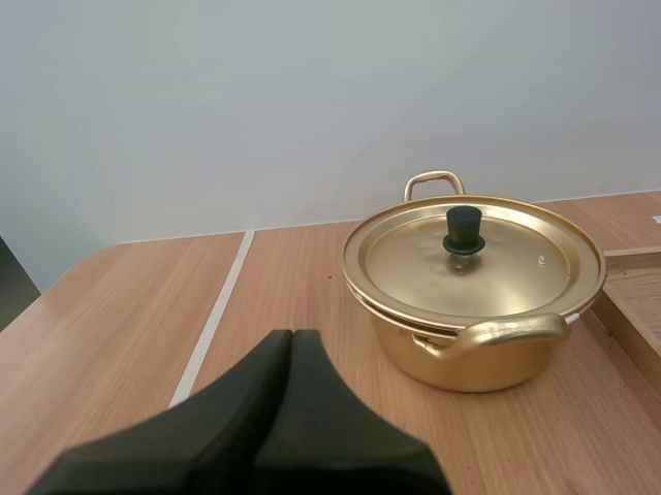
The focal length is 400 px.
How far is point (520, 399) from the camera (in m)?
0.254
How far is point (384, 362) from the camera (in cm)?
29.5
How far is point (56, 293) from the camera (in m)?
0.439
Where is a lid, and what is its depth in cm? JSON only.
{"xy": [444, 267], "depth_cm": 26.3}
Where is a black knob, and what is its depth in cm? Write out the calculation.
Pixel: (465, 241)
Edge pixels: (460, 206), (465, 255)
Apparent size = sqrt((465 - 460)**2 + (255 - 206)**2) = 49 px
Real size ~ 3.3 cm
Distance = focal length * real size / apparent size = 400 * 3.3 / 49 = 26.9 cm
